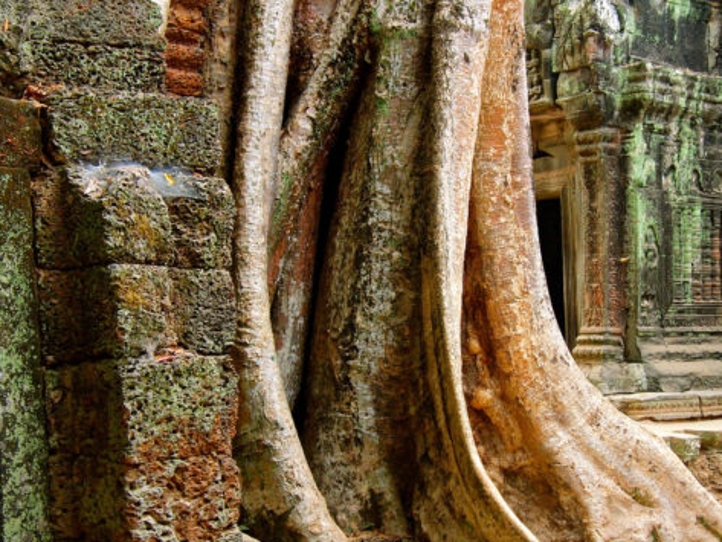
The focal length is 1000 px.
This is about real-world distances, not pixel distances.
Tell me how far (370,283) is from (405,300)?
14cm

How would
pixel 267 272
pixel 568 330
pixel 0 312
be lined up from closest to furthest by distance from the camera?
1. pixel 0 312
2. pixel 267 272
3. pixel 568 330

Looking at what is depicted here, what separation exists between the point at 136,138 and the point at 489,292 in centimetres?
169

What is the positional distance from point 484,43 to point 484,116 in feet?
1.11

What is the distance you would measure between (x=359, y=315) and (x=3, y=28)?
151 centimetres

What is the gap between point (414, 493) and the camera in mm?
3387

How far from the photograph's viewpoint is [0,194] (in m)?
2.28

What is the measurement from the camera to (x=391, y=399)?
3.44 m

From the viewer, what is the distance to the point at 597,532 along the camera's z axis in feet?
11.8

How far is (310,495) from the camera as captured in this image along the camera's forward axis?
10.2ft

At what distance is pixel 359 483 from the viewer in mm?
3407

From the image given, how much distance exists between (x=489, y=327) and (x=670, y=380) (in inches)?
158

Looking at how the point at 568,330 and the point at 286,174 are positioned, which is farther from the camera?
the point at 568,330

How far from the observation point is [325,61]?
363cm

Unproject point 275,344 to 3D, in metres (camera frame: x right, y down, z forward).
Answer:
(-0.30, 0.26, 3.52)

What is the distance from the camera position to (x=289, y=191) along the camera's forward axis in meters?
3.54

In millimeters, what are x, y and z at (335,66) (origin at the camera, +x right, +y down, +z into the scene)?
(-88, -722, 3610)

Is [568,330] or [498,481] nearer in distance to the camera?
[498,481]

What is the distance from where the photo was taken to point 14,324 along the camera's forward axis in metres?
2.30

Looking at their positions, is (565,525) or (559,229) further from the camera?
(559,229)

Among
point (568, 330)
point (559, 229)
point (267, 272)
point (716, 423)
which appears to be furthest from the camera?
point (559, 229)

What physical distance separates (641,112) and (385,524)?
4.93m

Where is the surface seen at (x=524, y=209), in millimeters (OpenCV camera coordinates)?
(634, -236, 3861)
